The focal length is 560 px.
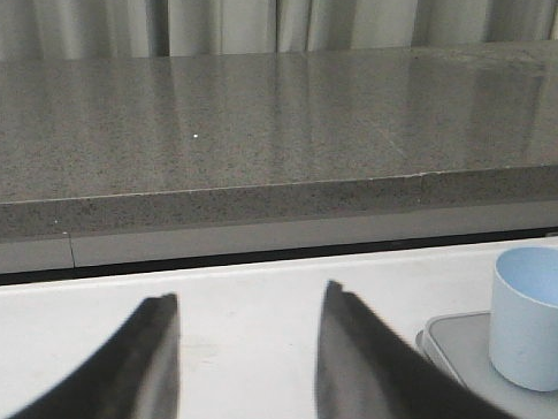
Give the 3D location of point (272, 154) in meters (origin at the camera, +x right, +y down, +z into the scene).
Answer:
(-0.008, -0.062, 0.639)

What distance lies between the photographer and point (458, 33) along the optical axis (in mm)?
1202

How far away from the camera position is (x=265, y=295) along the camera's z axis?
564 mm

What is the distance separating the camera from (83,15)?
102.4 cm

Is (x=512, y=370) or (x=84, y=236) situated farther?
(x=84, y=236)

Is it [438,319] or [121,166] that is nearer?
[438,319]

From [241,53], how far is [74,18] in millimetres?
318

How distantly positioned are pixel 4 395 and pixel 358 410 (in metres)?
0.432

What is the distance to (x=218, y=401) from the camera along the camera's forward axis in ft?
1.454

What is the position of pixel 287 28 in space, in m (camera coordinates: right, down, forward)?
(0.015, -0.355, 1.102)

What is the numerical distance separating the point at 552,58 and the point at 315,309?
0.829m

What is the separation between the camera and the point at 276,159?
629 mm

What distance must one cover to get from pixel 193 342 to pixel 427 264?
27.3cm

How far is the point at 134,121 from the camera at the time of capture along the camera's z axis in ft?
2.421

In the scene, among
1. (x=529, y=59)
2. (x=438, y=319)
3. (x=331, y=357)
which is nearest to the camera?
(x=331, y=357)

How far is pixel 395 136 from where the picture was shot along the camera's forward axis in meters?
0.700

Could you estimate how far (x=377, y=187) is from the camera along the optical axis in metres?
0.596
